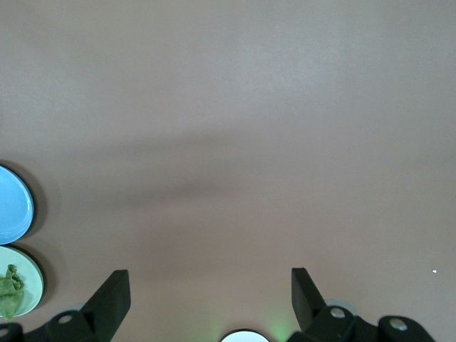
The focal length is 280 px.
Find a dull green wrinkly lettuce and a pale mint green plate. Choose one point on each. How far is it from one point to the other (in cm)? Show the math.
Dull green wrinkly lettuce: at (11, 285), depth ≈ 66.6 cm
Pale mint green plate: at (29, 271), depth ≈ 66.2 cm
Offset across the image ≈ 5.9 cm
Depth offset = 66.6 - 66.2 = 0.4 cm
Straight-line distance = sqrt(offset across the image^2 + depth offset^2) = sqrt(5.9^2 + 0.4^2) = 5.9 cm
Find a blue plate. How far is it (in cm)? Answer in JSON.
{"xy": [16, 202], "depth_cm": 62.1}
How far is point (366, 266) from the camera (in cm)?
64.9
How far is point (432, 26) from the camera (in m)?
0.520
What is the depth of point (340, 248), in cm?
63.9
